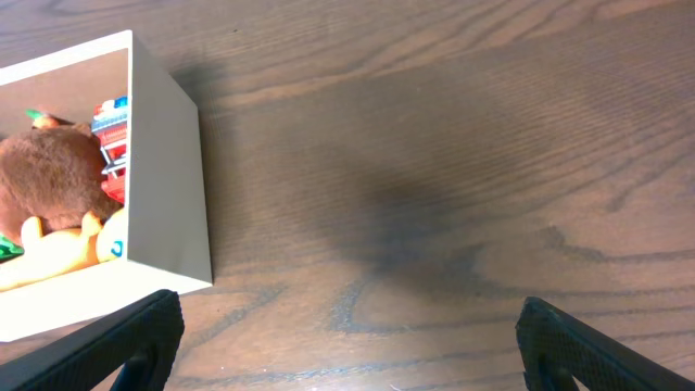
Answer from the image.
Input: how far till the fingertips are even with the brown teddy bear at (51, 159)
Use millimeters.
Output: 171mm.
Input: For alignment with the brown teddy bear at (51, 159), is a left correction of the hand required? (Y/N)
Output: Y.
